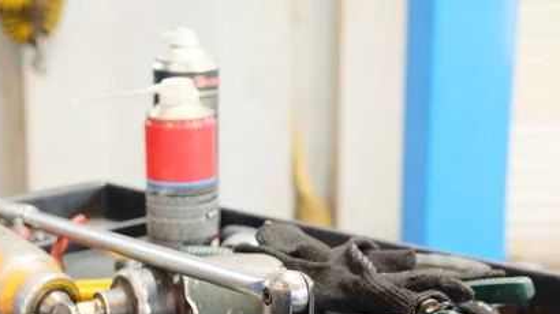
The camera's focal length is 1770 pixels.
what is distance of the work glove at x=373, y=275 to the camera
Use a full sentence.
Seen from the camera, the work glove at x=373, y=275 lies at a depth of 1469 mm.

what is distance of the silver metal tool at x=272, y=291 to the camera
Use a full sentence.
Seen from the camera, the silver metal tool at x=272, y=291 lies at a depth of 1279 mm.

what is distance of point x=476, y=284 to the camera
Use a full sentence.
Seen from the camera, point x=476, y=284 lies at a depth of 1518 mm.

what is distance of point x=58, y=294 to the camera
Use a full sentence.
Seen from the camera, point x=58, y=294 lies at a depth of 1495 mm.

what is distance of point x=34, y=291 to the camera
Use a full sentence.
Seen from the camera, point x=34, y=291 lies at a depth of 1485 mm.

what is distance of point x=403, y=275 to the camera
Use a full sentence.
Seen from the camera, point x=403, y=275 lies at a depth of 1484 mm.

